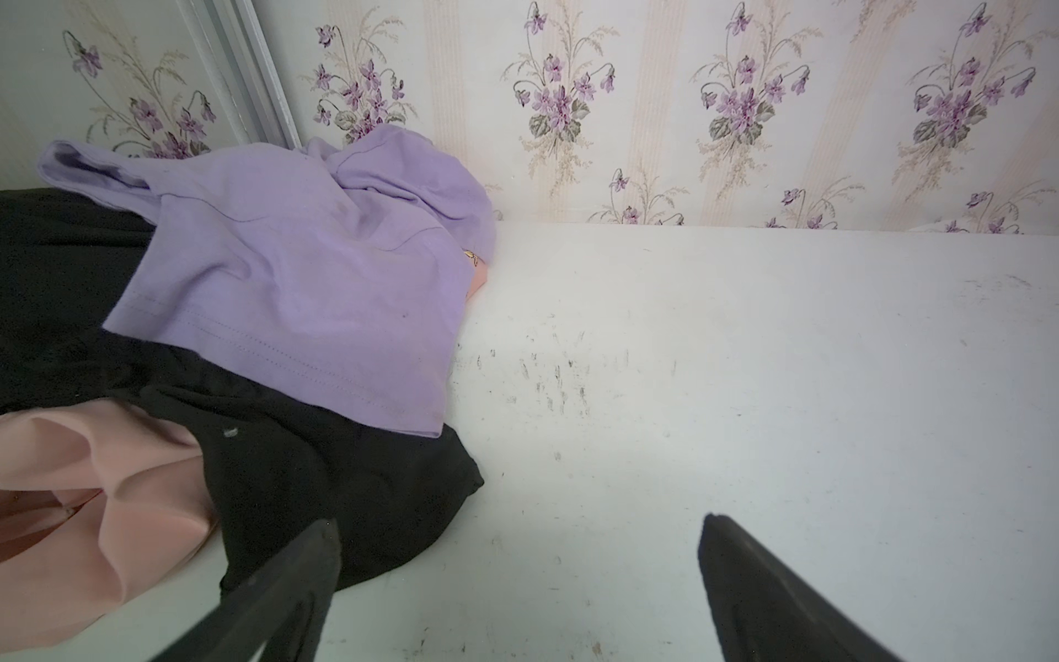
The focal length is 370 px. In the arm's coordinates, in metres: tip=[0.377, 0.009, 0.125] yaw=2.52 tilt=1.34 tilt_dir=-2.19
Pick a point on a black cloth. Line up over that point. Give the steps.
Black cloth: pixel (299, 465)
Going straight down, the gripper lands at: (529, 658)
Gap right in the image ≈ -0.113 m
Gap up in the image ≈ 0.065 m
Image right, in the arm's axes = (cos(yaw), sin(yaw)) = (cos(2.52), sin(2.52)) = (-0.813, 0.582)
Image up, in the arm's axes = (-sin(yaw), cos(yaw)) = (-0.582, -0.813)
Move = gap right * image right + gap up * image up = -0.113 * (-0.813, 0.582) + 0.065 * (-0.582, -0.813) = (0.054, -0.119) m
Goal = tip + move = (0.377, 0.009) + (0.054, -0.119) = (0.431, -0.110) m
Distance to move = sqrt(0.054^2 + (-0.119)^2) = 0.131 m
Lined up before moving (within 0.02 m)? 0.131 >= 0.02, so no
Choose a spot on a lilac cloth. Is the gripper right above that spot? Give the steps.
Lilac cloth: pixel (303, 274)
Going straight down, the gripper lands at: (529, 658)
Gap right in the image ≈ -0.143 m
Gap up in the image ≈ 0.172 m
Image right, in the arm's axes = (cos(yaw), sin(yaw)) = (cos(2.52), sin(2.52)) = (-0.813, 0.582)
Image up, in the arm's axes = (-sin(yaw), cos(yaw)) = (-0.582, -0.813)
Move = gap right * image right + gap up * image up = -0.143 * (-0.813, 0.582) + 0.172 * (-0.582, -0.813) = (0.016, -0.223) m
Goal = tip + move = (0.377, 0.009) + (0.016, -0.223) = (0.393, -0.214) m
Distance to move = sqrt(0.016^2 + (-0.223)^2) = 0.224 m
Lined up (within 0.02 m)? 0.224 >= 0.02, so no
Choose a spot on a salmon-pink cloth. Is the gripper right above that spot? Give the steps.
Salmon-pink cloth: pixel (116, 458)
Going straight down, the gripper lands at: (529, 658)
Gap right in the image ≈ -0.167 m
Gap up in the image ≈ 0.048 m
Image right, in the arm's axes = (cos(yaw), sin(yaw)) = (cos(2.52), sin(2.52)) = (-0.813, 0.582)
Image up, in the arm's axes = (-sin(yaw), cos(yaw)) = (-0.582, -0.813)
Move = gap right * image right + gap up * image up = -0.167 * (-0.813, 0.582) + 0.048 * (-0.582, -0.813) = (0.108, -0.136) m
Goal = tip + move = (0.377, 0.009) + (0.108, -0.136) = (0.485, -0.127) m
Distance to move = sqrt(0.108^2 + (-0.136)^2) = 0.174 m
Lined up (within 0.02 m)? 0.174 >= 0.02, so no
